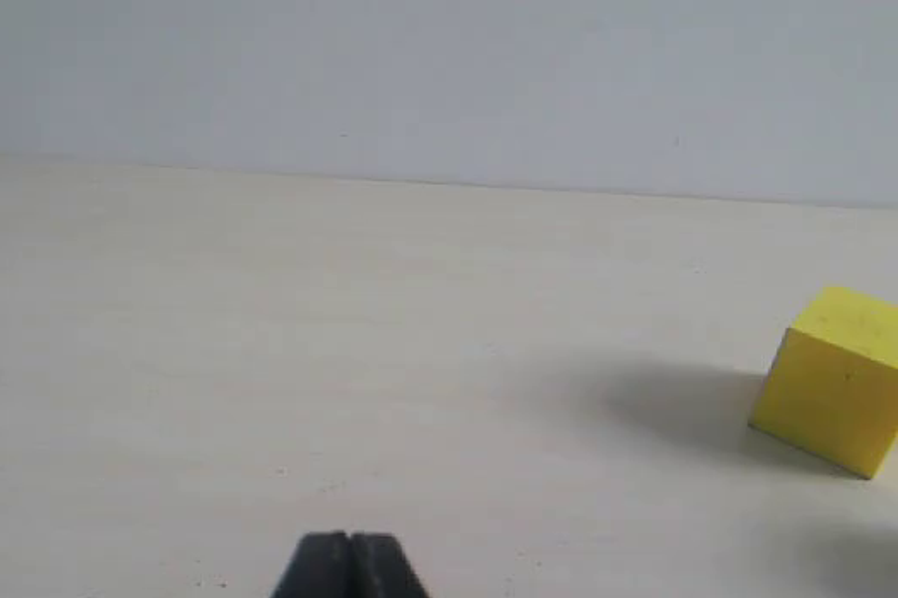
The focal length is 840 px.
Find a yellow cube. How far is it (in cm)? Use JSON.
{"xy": [827, 400], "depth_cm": 40.0}
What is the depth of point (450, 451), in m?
0.40
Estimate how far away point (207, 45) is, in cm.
60.6
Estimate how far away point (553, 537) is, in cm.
36.2
